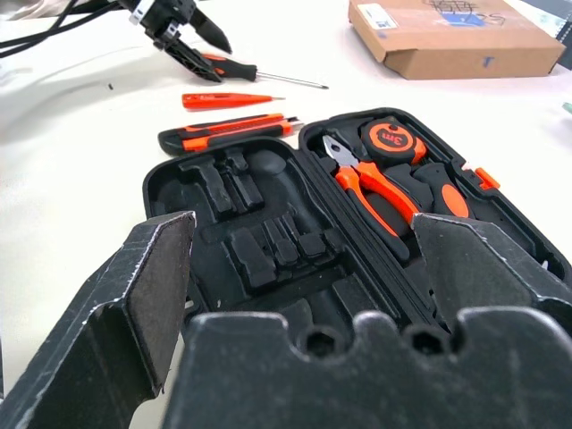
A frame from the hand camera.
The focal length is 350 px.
**Estimate the true distance between the surface at <486, 271> and the surface at <123, 248>. Use a full sentence.**
Taking depth into account, the surface at <486, 271> and the surface at <123, 248> are 2.8 inches apart.

**Let me know the depth of the surface at <183, 96>. Use a full sentence.**
The surface at <183, 96> sits 15.5 inches from the camera.

**Which of these is closer to the viewer: the surface at <403, 97> or the surface at <417, 155>? Use a full sentence.**
Of the surface at <403, 97> and the surface at <417, 155>, nearest the camera position is the surface at <417, 155>.

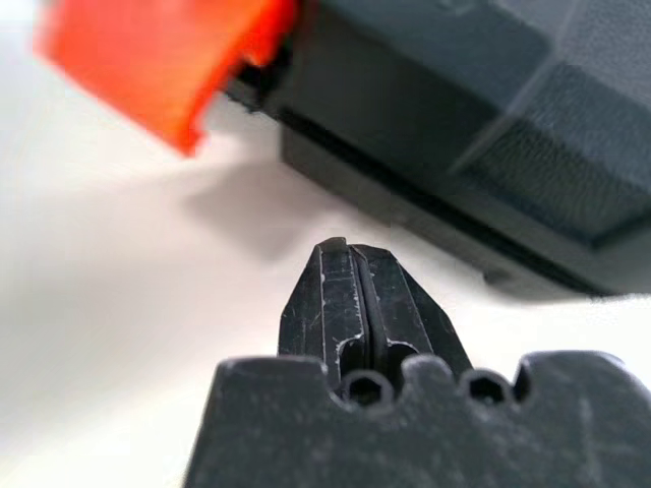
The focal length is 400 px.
**Estimate the true distance between the surface at <439, 333> and the surface at <393, 337>. Use a full sentence.**
Taking depth into account, the surface at <439, 333> and the surface at <393, 337> are 0.3 inches apart.

**Let me know the depth of the surface at <439, 333>. Use a full sentence.**
The surface at <439, 333> sits 2.6 inches from the camera.

**Which of these is closer to the viewer: the surface at <393, 337> or the surface at <231, 241>? Use a full sentence.**
Of the surface at <393, 337> and the surface at <231, 241>, nearest the camera position is the surface at <393, 337>.

